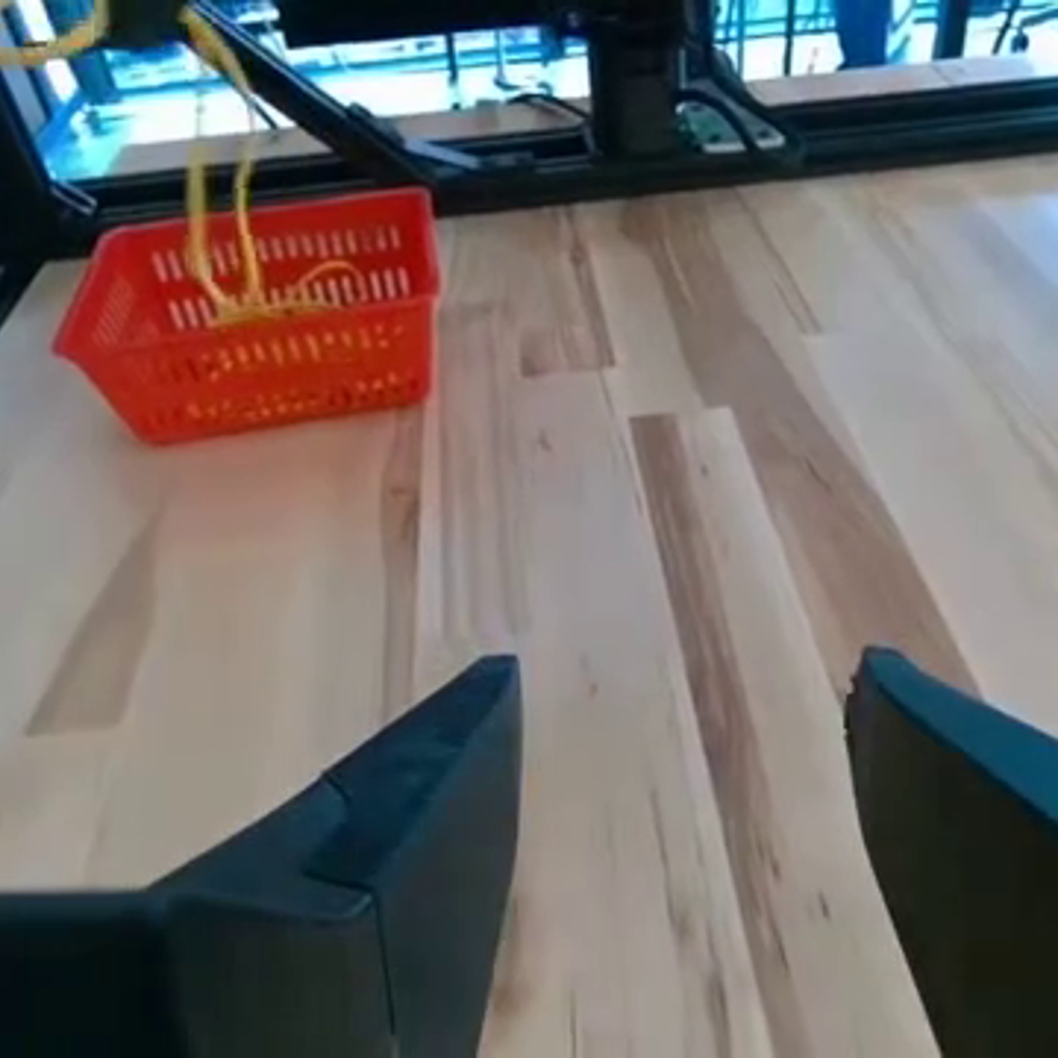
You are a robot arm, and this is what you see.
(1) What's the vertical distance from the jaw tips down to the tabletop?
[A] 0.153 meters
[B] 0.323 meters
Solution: A
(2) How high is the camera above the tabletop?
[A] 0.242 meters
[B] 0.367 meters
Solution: A
